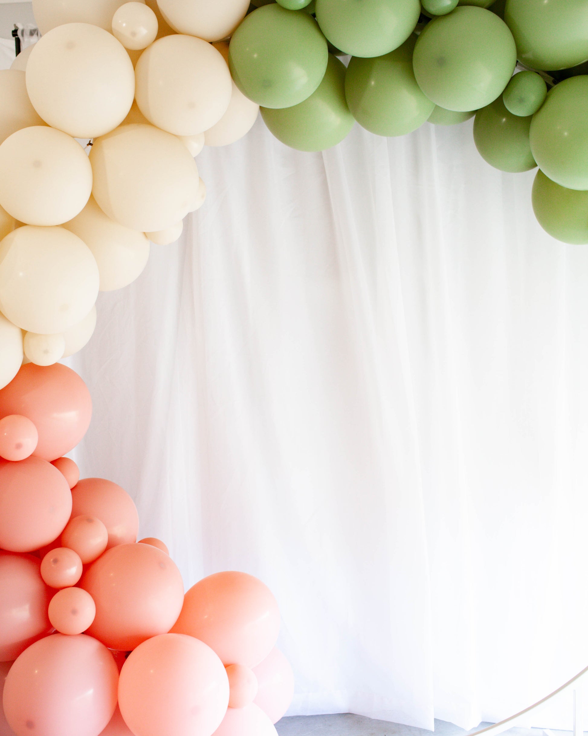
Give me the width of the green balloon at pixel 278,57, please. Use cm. 23.8 cm.
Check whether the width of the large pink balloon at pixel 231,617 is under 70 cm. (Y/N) Y.
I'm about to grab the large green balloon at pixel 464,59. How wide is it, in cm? 24.2 cm.
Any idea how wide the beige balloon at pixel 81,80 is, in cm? 25.9 cm.
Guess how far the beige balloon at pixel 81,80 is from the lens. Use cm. 182.3 cm.
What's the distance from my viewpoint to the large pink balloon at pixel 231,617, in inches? 86.7 in.
